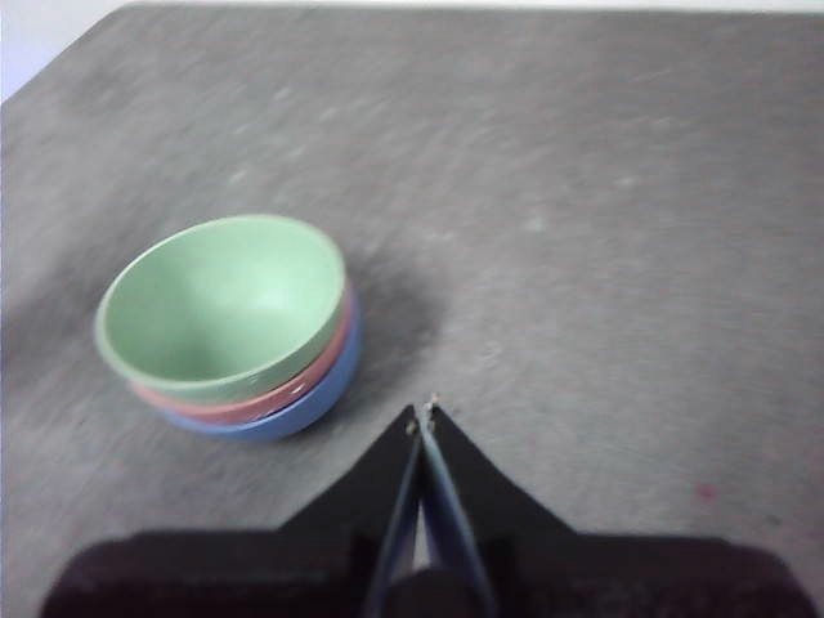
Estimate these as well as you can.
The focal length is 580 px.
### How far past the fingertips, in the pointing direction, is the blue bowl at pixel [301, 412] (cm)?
20.5

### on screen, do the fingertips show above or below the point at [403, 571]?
above

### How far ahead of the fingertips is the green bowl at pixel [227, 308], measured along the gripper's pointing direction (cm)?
29.5

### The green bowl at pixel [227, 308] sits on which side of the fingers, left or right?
left

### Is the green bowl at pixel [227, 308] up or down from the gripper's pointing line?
down

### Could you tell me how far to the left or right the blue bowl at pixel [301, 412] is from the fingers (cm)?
7.6 left

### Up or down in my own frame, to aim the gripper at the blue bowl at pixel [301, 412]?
down

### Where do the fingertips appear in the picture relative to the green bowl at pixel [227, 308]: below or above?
below

